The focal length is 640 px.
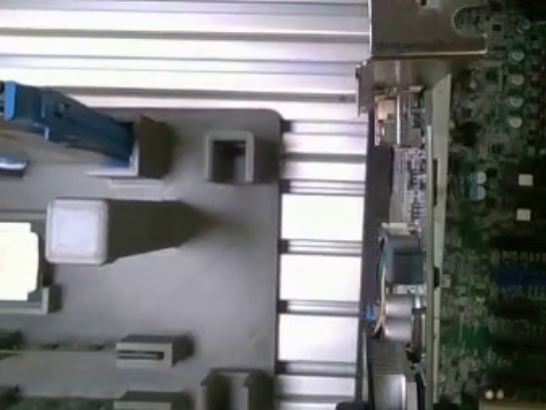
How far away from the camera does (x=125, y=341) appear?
1.351ft

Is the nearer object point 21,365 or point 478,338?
point 478,338

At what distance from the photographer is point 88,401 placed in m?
0.431

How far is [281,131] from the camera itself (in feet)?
1.394

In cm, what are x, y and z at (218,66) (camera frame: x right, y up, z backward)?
(-3.6, 9.3, -43.2)

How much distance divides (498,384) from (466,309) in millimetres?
50

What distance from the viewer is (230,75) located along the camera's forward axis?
0.431 m

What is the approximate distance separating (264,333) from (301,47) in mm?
190

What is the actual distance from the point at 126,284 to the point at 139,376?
0.197ft

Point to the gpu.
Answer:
(399, 251)

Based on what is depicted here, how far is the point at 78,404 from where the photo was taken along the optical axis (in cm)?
42.8

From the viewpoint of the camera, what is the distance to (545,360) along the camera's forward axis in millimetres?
375

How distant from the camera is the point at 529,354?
37.7 centimetres

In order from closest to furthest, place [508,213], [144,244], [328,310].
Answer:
[144,244] < [508,213] < [328,310]

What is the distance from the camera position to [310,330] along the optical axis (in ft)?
1.379

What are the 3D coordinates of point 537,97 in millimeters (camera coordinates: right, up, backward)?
(164, 67, -377)

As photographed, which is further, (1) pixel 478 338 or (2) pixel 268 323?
(2) pixel 268 323

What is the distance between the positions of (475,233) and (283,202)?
126 mm
